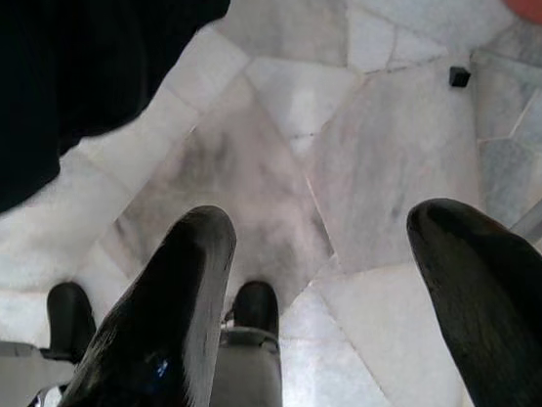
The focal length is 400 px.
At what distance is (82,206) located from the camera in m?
0.651

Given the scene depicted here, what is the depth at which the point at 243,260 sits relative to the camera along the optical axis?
648 millimetres

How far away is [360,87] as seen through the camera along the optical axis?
25.79 inches

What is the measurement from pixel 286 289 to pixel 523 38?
0.567 m

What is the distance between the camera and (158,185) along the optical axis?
2.141 ft

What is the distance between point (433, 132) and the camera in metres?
0.652

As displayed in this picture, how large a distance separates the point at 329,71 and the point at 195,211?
0.612m

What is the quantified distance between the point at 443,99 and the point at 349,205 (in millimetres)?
235

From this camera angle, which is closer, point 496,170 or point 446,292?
point 446,292

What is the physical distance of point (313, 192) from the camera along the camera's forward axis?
65.0cm

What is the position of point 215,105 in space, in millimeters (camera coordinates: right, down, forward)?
(-93, -165, 657)

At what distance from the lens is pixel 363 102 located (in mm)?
654

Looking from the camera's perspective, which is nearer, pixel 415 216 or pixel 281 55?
pixel 415 216

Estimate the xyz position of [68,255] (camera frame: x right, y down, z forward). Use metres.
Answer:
(-0.338, 0.087, 0.649)

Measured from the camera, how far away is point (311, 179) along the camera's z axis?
2.135 feet

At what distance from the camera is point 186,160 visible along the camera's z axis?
65.4 centimetres

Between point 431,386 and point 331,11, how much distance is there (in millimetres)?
633

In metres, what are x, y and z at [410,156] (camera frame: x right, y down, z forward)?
(0.228, -0.078, 0.650)

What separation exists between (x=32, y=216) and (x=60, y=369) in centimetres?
28.6

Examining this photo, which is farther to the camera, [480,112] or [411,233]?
[480,112]

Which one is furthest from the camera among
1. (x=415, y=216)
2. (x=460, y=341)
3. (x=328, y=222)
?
(x=328, y=222)

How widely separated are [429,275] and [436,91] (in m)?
0.641

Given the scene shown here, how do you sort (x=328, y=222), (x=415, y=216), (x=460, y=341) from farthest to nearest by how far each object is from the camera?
1. (x=328, y=222)
2. (x=415, y=216)
3. (x=460, y=341)
